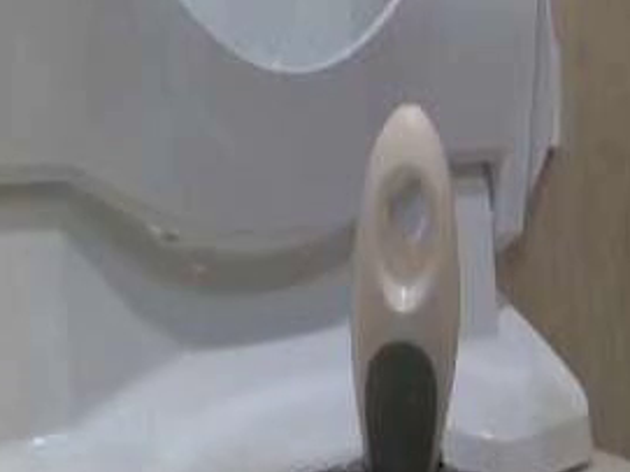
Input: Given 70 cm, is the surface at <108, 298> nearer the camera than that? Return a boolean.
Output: true
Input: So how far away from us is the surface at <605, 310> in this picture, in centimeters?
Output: 81 cm
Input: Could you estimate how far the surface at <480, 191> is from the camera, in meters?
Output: 0.47 m
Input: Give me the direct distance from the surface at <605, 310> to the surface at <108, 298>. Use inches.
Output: 24 in
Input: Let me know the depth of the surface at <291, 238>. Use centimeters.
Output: 42 cm
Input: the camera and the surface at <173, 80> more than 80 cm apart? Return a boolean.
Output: false
